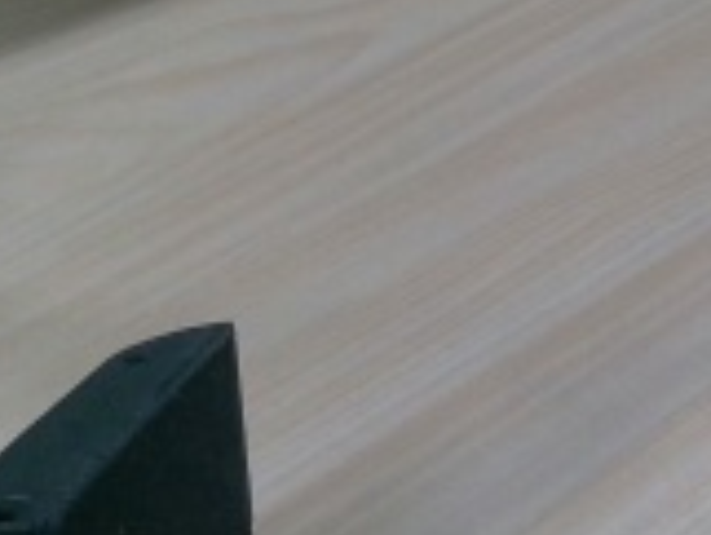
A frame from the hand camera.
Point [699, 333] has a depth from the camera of 0.162 meters.
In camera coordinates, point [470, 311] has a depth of 0.172 meters.
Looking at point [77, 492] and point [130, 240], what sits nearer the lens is point [77, 492].
